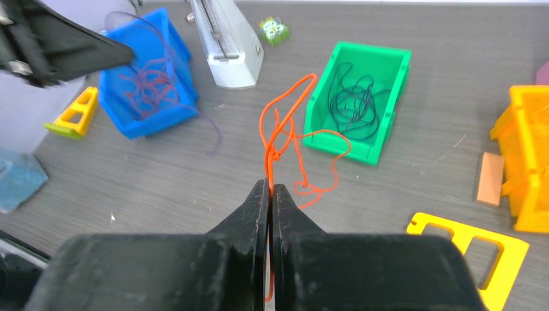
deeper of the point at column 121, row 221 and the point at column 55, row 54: The point at column 121, row 221
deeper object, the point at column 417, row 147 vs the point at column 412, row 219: The point at column 417, row 147
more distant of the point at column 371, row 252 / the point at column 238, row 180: The point at column 238, row 180
